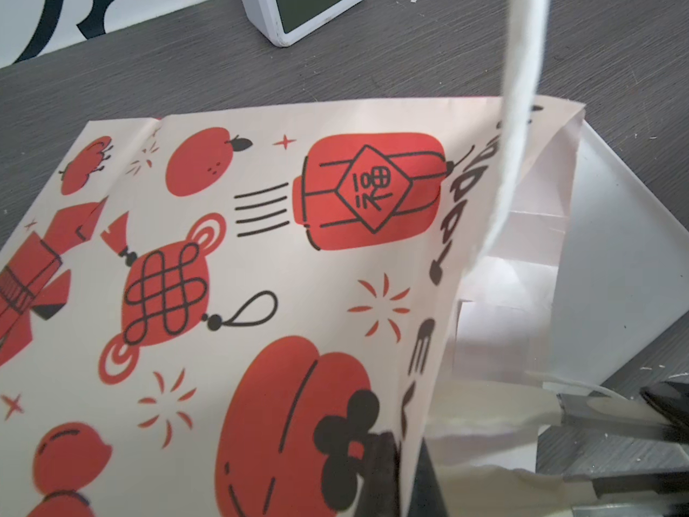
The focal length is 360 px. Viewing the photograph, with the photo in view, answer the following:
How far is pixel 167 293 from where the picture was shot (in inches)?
7.25

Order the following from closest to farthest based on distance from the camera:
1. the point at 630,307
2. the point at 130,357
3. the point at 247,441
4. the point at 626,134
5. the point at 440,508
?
the point at 440,508 < the point at 247,441 < the point at 130,357 < the point at 630,307 < the point at 626,134

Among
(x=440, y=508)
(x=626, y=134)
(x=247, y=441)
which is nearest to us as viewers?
(x=440, y=508)

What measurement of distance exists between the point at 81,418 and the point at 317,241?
0.124 m

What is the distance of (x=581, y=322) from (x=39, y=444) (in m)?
0.332

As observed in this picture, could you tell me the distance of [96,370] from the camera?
0.184m

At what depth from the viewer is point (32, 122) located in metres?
0.373

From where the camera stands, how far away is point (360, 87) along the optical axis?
364 mm

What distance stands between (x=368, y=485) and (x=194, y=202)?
0.171 m

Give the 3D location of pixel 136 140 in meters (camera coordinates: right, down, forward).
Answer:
(-0.147, -0.080, 0.284)

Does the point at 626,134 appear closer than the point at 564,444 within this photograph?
No

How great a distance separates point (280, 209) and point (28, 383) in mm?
142

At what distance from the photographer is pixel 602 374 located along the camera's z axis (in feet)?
0.824

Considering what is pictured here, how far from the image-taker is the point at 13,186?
0.348 m

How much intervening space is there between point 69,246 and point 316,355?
0.587 ft

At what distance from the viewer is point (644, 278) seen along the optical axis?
27.1 cm

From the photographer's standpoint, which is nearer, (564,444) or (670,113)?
(564,444)

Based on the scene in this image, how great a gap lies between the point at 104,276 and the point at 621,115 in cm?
45.0

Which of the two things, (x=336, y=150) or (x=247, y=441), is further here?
(x=336, y=150)

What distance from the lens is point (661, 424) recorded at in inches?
5.33

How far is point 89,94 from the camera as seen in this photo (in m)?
0.382

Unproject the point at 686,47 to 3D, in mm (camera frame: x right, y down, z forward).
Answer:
(393, -228, 358)

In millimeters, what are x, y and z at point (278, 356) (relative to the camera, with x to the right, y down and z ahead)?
(-25, 36, 151)
